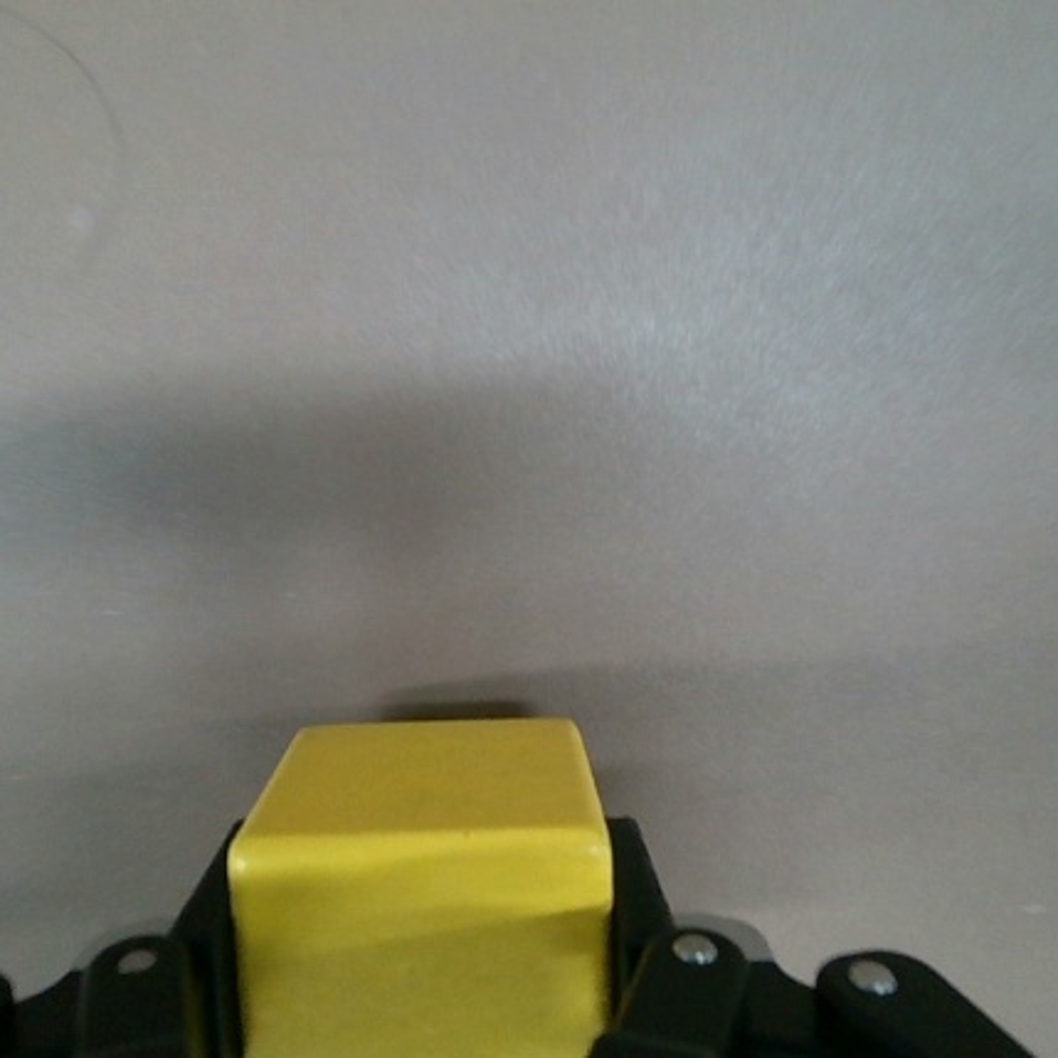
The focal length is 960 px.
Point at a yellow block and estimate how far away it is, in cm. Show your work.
Position in the image: (425, 869)
Opposite edges: (235, 912), (607, 912)
Apparent size = 607 − 235 = 372 px
Physical size ≈ 4.9 cm
Depth = focal length × physical size ÷ apparent size = 960 × 4.9 ÷ 372 = 12.6 cm
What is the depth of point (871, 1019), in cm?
10.0
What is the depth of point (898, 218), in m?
0.173
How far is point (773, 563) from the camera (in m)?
0.181
